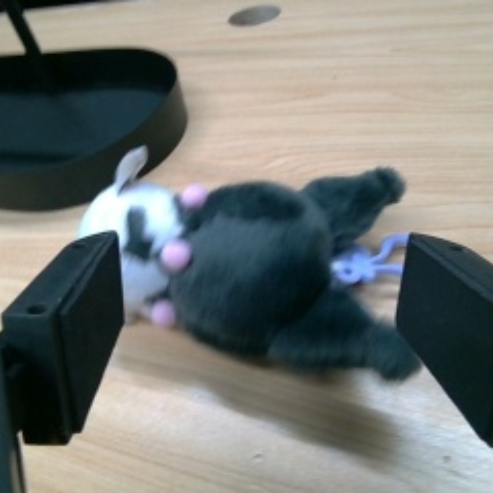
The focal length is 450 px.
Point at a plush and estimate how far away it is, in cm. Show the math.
Position in the image: (249, 292)
Edge pixels: (258, 182), (274, 360)
Size in the image = √((274 − 258)² + (360 − 182)²) = 179 px
Actual size ≈ 6.1 cm
Distance from the camera = focal length × actual size / size in the image = 450 × 6.1 / 179 = 15.3 cm
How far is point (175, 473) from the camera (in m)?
0.147
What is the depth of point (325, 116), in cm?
27.8
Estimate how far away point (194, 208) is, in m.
0.164
